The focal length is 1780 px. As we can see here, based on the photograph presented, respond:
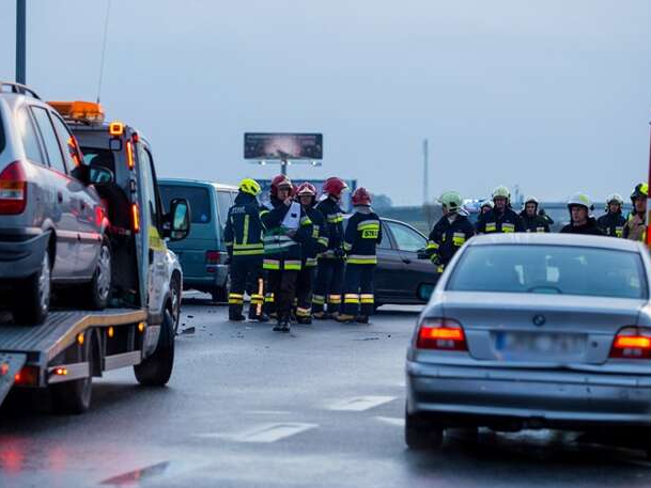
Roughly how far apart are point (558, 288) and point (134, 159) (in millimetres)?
4862

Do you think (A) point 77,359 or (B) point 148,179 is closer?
(A) point 77,359

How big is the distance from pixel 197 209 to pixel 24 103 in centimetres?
1650

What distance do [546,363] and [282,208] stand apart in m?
15.1

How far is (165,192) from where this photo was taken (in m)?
29.3

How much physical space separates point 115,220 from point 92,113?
3.20 feet

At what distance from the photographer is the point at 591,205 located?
19.1 meters

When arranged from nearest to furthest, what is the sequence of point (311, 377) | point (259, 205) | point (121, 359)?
1. point (121, 359)
2. point (311, 377)
3. point (259, 205)

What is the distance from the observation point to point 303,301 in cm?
2589

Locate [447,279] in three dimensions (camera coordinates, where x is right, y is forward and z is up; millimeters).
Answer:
(782, 11448, -226)

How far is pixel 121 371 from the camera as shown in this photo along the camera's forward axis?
57.4 feet

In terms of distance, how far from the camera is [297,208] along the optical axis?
2551 centimetres

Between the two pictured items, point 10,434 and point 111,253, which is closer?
point 10,434

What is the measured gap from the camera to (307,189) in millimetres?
26131

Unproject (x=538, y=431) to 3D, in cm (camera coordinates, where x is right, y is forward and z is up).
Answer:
(152, 1279, -135)

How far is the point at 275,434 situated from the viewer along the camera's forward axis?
39.9 feet

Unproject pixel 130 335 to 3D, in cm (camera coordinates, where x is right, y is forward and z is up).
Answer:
(-157, 1441, -74)

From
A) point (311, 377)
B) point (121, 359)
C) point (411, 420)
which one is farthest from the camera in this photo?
point (311, 377)

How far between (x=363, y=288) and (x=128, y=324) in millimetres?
12256

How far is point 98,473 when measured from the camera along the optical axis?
10.1 metres

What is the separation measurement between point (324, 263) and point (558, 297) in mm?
16015

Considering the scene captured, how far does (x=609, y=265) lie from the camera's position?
11.5 m

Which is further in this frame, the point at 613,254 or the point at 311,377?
the point at 311,377
